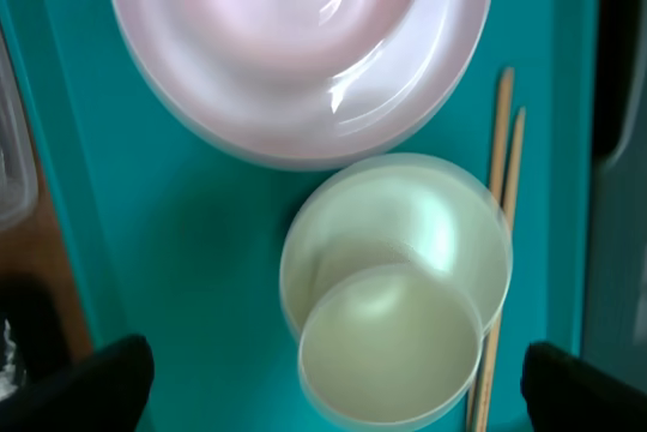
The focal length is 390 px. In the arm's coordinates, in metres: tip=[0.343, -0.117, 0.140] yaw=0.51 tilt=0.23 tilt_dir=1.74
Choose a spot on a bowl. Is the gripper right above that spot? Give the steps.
Bowl: at (403, 210)
Where the gripper would land: (320, 234)
Gap right in the picture ≈ 0.044 m
Gap up in the picture ≈ 0.010 m
Picture right, in the arm's axes = (cos(yaw), sin(yaw)) = (cos(0.51), sin(0.51)) = (0.873, 0.488)
Picture up, in the arm's axes = (-sin(yaw), cos(yaw)) = (-0.488, 0.873)
Move = gap right · picture right + gap up · picture up = 0.044 · (0.873, 0.488) + 0.010 · (-0.488, 0.873) = (0.034, 0.030) m
New position = tip + move = (0.343, -0.117) + (0.034, 0.030) = (0.377, -0.087) m
Length of the move = √(0.034² + 0.030²) = 0.045 m
Lined up (within 0.02 m)? 0.045 ≥ 0.02, so no
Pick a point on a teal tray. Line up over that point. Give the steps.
Teal tray: at (176, 214)
Where the gripper would land: (320, 234)
Gap right in the picture ≈ -0.084 m
Gap up in the picture ≈ 0.002 m
Picture right, in the arm's axes = (cos(yaw), sin(yaw)) = (cos(0.51), sin(0.51)) = (0.873, 0.488)
Picture up, in the arm's axes = (-sin(yaw), cos(yaw)) = (-0.488, 0.873)
Move = gap right · picture right + gap up · picture up = -0.084 · (0.873, 0.488) + 0.002 · (-0.488, 0.873) = (-0.074, -0.039) m
New position = tip + move = (0.343, -0.117) + (-0.074, -0.039) = (0.269, -0.156) m
Length of the move = √((-0.074)² + (-0.039)²) = 0.084 m
Lined up to begin with (within 0.02 m)? 0.084 ≥ 0.02, so no
